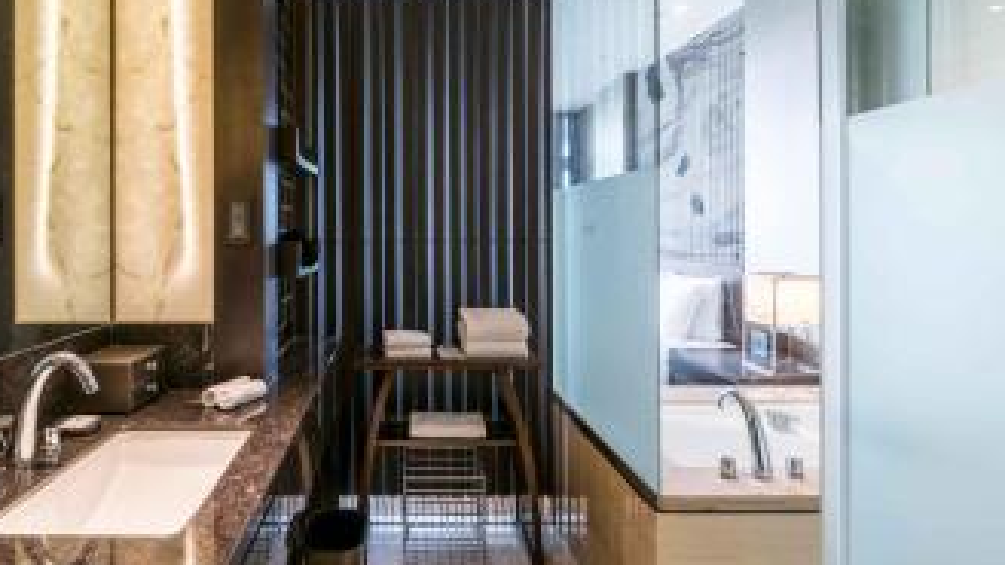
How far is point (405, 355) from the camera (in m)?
2.795
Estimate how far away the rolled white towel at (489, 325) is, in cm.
283.6
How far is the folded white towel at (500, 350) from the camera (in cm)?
281.4
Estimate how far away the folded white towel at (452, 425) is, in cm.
280.7
